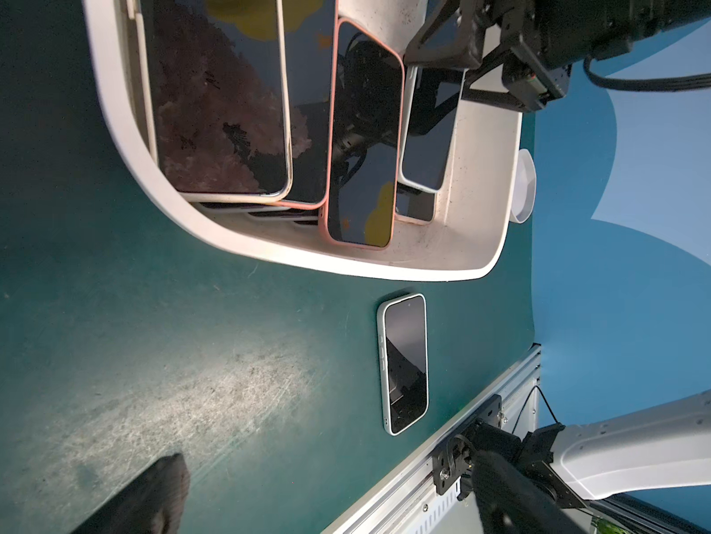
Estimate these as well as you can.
| the surface at <14, 171> range from camera | 13.7 centimeters |
| the pale-cased phone located at <426, 134> range from camera | 30.3 centimeters |
| the surface at <359, 187> range from camera | 23.8 centimeters |
| the surface at <450, 50> range from camera | 24.4 centimeters |
